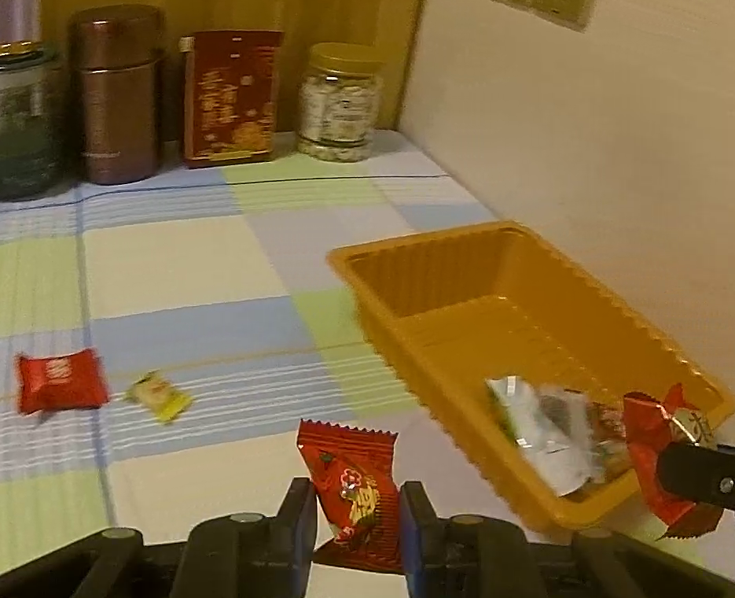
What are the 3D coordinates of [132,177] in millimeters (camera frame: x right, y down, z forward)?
(-267, -143, 628)

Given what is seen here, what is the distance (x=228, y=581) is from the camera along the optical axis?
77 mm

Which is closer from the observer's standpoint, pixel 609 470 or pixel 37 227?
pixel 609 470

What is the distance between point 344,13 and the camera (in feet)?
2.380

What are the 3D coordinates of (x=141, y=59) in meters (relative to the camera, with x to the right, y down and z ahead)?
(-0.240, -0.262, 0.566)

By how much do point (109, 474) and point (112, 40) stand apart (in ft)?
1.466

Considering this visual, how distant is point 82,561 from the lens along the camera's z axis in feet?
0.263

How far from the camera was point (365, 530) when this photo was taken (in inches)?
5.32

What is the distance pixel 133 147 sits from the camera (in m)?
0.612

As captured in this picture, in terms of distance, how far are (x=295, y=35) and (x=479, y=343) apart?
19.00 inches

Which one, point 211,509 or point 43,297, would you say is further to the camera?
point 43,297

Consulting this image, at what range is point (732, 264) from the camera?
0.421m

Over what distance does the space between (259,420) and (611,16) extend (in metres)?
0.483

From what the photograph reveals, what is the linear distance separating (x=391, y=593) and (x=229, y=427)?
0.152 meters

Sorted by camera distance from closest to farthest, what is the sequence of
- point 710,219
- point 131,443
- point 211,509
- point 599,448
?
1. point 211,509
2. point 131,443
3. point 599,448
4. point 710,219

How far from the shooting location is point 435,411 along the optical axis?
398 millimetres

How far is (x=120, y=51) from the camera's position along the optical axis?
0.546 m

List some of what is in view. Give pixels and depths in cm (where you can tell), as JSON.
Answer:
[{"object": "clear jar", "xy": [341, 100]}, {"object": "orange tray", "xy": [501, 317], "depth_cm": 52.3}, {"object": "green jar", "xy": [13, 123], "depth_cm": 52.3}, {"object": "brown canister", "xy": [115, 91], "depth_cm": 56.6}, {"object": "red snack packet", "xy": [354, 492], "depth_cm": 14.3}, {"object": "small yellow candy", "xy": [158, 394], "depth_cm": 38.3}]
